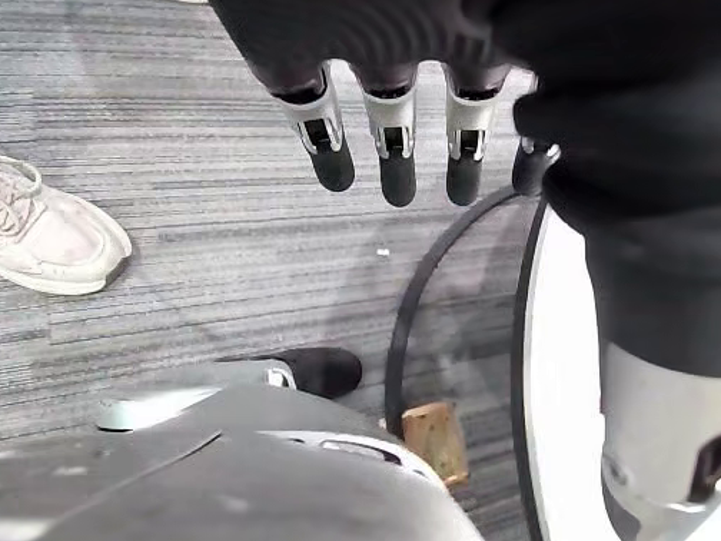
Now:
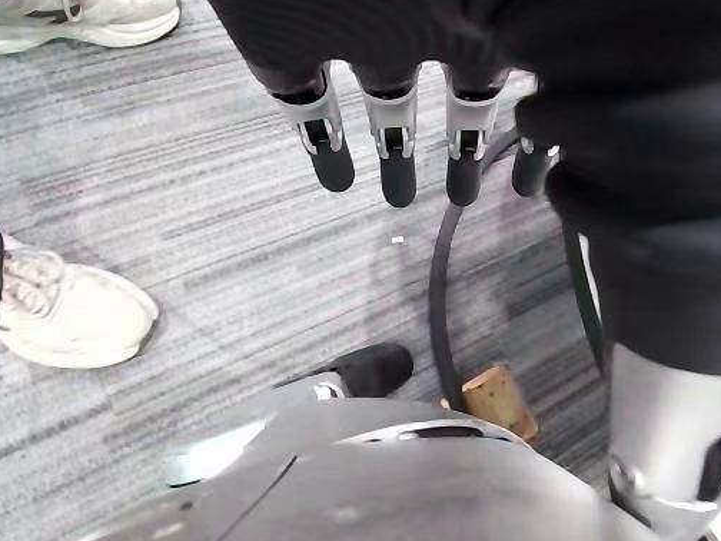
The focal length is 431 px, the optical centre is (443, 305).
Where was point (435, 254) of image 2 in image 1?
[416, 275]
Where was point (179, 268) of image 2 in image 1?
[159, 220]
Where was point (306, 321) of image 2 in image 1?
[269, 305]
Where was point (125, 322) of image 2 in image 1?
[89, 257]
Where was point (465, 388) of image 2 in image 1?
[407, 414]
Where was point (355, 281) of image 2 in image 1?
[329, 280]
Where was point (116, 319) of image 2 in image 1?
[81, 252]
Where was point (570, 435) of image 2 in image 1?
[498, 490]
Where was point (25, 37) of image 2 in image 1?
out of view
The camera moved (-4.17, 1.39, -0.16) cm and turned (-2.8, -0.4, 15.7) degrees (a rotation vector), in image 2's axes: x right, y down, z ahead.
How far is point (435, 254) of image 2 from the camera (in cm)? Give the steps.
In image 1: (416, 275)
Lens distortion: small
Without the rotation = (416, 275) rotated by (2.8, 0.4, -15.7) degrees = (409, 262)
Disparity in x = 409 - 435 = -26 px
Pixels from centre = 409 - 443 = -34 px
Depth = (focal length * move right - pixels from centre * move ahead) / disparity = (431 * (-4.17) - (-34) * (-0.16)) / (-26) = (-1797.27 - 5.44) / (-26) = -1802.71 / (-26) = 69.3 cm
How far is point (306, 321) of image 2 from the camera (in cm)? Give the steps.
In image 1: (269, 305)
Lens distortion: small
Without the rotation = (269, 305) rotated by (2.8, 0.4, -15.7) degrees = (276, 331)
Disparity in x = 276 - 306 = -30 px
Pixels from centre = 276 - 443 = -167 px
Depth = (focal length * move right - pixels from centre * move ahead) / disparity = (431 * (-4.17) - (-167) * (-0.16)) / (-30) = (-1797.27 - 26.72) / (-30) = -1823.99 / (-30) = 60.8 cm
